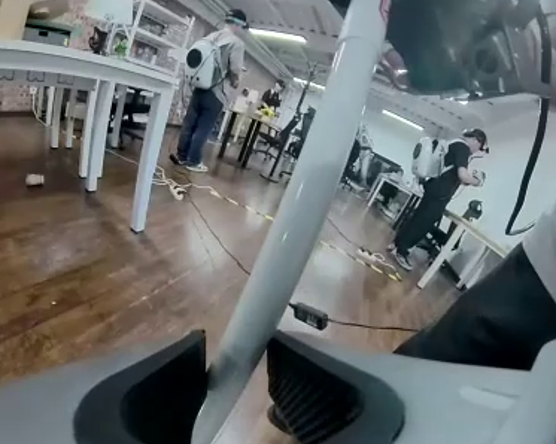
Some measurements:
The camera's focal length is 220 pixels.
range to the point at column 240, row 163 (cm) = 349.3
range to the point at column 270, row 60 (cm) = 519.6
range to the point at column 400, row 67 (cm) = 14.4
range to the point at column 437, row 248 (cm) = 339.6
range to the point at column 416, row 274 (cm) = 243.2
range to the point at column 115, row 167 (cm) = 154.2
